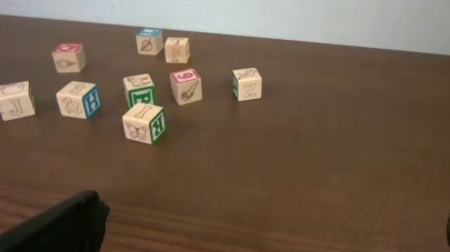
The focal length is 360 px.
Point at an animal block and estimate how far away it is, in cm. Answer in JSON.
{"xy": [79, 96], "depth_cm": 38.9}
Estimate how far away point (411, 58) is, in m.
0.592
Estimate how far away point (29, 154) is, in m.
0.349
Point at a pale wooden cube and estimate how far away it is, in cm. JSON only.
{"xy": [15, 100], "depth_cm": 38.7}
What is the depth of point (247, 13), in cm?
61.4
